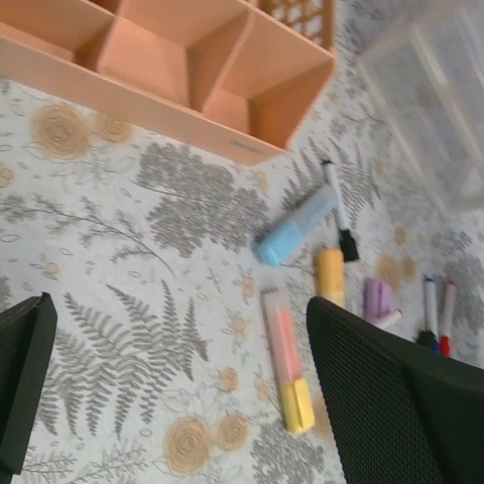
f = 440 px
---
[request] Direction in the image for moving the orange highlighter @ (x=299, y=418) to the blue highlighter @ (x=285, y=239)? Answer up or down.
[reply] up
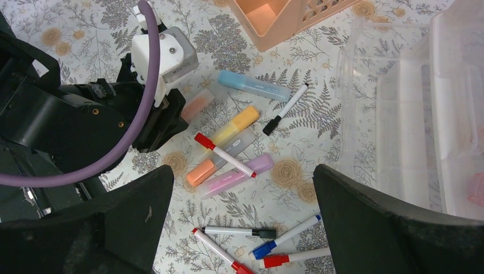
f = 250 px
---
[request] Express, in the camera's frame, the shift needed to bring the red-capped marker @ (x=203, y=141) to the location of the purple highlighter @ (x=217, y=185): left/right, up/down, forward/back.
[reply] right by 2.0 cm / down by 6.3 cm / back by 0.5 cm
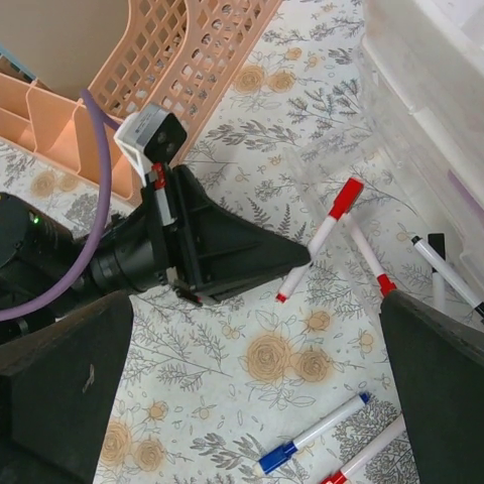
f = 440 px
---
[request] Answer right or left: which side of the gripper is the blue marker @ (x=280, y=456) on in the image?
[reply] right
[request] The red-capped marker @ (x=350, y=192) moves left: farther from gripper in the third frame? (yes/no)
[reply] no
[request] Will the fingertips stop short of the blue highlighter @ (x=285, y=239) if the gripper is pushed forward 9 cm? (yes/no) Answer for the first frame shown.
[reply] yes
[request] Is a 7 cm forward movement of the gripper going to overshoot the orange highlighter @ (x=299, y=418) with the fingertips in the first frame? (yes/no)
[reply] yes
